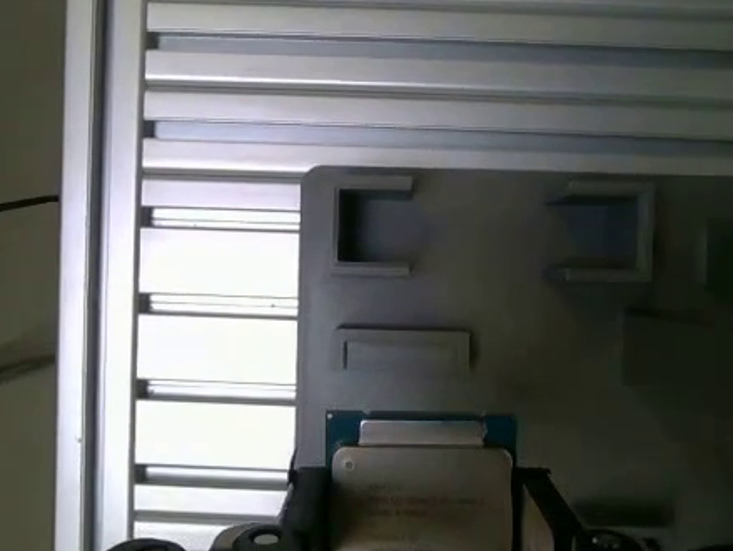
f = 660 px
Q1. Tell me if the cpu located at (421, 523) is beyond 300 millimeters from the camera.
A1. no

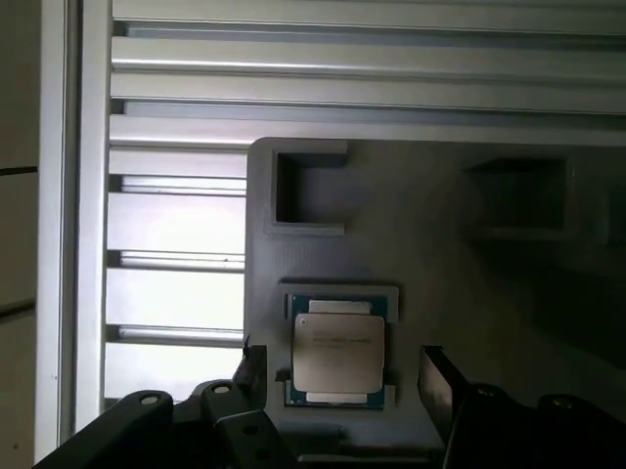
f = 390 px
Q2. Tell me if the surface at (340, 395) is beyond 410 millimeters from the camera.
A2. no

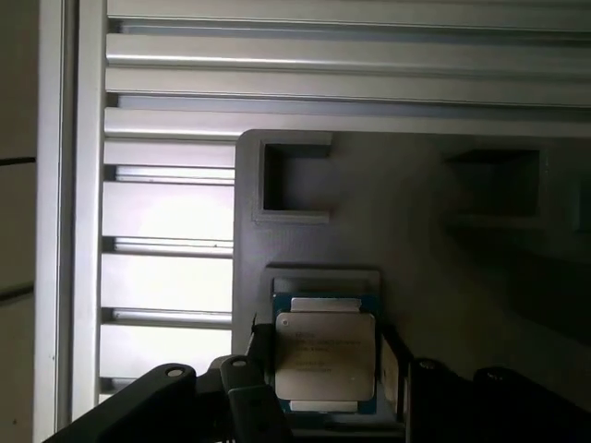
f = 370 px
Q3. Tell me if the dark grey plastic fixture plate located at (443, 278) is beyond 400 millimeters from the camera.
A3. no

